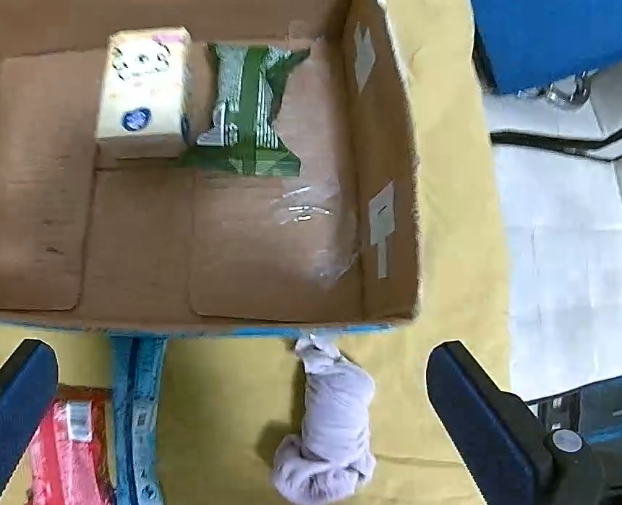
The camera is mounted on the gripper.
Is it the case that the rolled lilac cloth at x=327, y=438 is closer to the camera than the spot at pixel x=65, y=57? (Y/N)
Y.
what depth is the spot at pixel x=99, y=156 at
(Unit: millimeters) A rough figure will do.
273
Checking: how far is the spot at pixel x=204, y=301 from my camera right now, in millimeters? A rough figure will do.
261
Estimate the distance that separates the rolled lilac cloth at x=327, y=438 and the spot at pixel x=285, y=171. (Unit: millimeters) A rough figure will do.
162
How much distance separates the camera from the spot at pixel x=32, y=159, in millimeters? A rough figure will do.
266
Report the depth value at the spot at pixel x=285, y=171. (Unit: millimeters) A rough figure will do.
277
